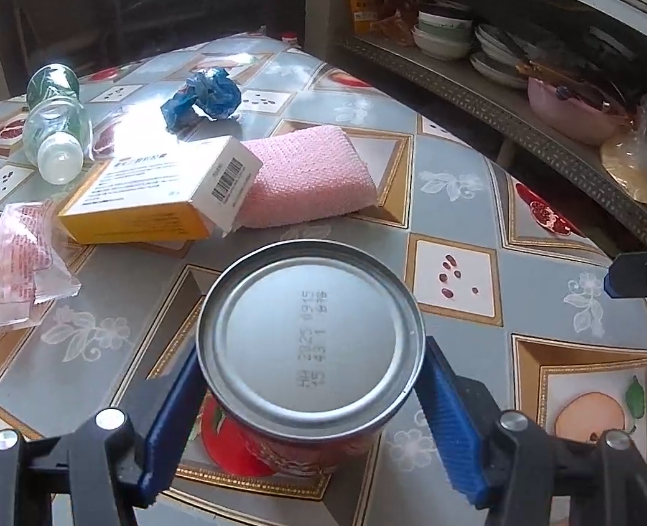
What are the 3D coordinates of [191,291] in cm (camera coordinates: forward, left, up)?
(22.0, 7.9, -1.8)

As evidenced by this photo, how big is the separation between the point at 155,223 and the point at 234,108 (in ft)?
0.673

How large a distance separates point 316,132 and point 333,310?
220mm

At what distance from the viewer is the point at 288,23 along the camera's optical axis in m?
1.261

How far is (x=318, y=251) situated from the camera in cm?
11.2

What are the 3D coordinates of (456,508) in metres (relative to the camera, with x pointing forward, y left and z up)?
(0.146, -0.064, -0.116)

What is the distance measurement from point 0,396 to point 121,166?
175mm

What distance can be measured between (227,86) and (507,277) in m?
0.306

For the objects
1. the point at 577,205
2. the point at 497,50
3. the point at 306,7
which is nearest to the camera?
the point at 497,50

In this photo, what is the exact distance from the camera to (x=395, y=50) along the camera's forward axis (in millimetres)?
912

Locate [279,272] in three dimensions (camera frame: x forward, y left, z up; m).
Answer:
(0.107, 0.012, -0.003)

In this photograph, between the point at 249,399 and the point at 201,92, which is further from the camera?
the point at 201,92

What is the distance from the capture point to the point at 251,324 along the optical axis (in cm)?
9.7

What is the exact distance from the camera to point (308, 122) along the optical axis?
0.368m

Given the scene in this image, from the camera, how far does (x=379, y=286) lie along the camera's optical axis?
107mm

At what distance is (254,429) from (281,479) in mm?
93

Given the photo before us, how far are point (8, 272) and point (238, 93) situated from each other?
272 millimetres

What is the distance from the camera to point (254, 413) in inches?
3.32

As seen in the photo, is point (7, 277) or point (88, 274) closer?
point (7, 277)

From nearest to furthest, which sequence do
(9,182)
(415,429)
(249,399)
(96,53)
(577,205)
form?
(249,399) < (415,429) < (9,182) < (577,205) < (96,53)

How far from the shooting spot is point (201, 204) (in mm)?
192

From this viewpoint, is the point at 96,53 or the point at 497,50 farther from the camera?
the point at 96,53

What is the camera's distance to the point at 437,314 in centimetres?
22.4
